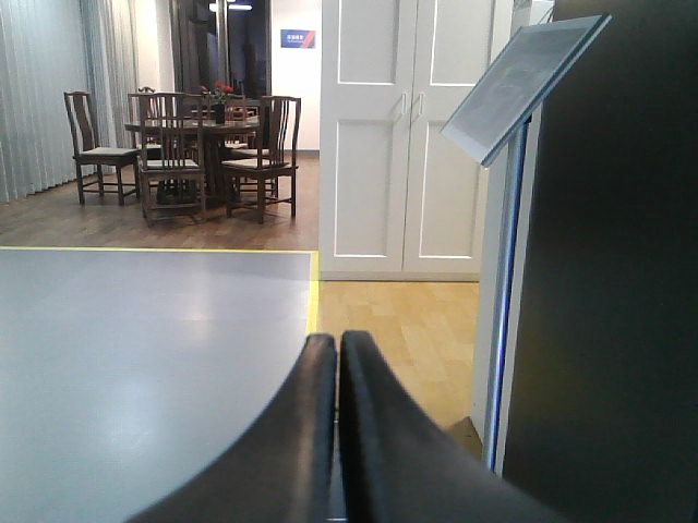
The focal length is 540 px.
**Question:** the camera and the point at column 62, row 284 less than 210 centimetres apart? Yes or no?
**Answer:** no

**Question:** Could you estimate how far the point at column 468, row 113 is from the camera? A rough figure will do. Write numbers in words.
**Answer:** eighty centimetres

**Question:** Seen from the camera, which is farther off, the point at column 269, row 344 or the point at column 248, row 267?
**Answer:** the point at column 248, row 267

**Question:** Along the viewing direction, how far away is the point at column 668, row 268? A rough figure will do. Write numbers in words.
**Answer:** sixty-eight centimetres

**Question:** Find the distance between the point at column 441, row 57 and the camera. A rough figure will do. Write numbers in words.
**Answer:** two hundred sixty-eight centimetres

